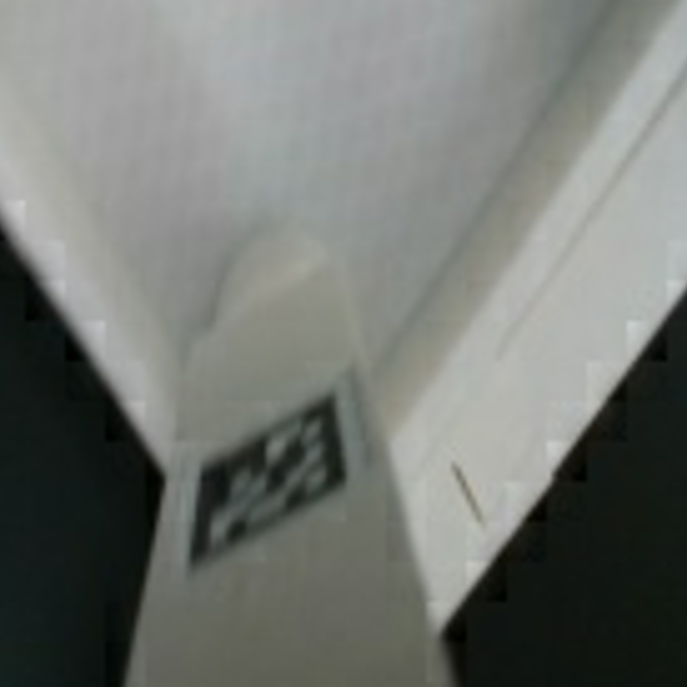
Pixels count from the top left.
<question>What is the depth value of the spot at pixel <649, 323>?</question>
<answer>17.1cm</answer>
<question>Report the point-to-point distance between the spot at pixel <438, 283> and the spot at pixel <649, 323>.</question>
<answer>4.6cm</answer>
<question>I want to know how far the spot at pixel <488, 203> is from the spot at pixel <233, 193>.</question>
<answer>6.0cm</answer>
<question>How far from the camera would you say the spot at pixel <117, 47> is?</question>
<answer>17.7cm</answer>
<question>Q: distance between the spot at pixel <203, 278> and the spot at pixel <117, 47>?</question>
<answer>3.5cm</answer>
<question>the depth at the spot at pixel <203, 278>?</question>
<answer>18.7cm</answer>
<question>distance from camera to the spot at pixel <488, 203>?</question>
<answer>19.0cm</answer>
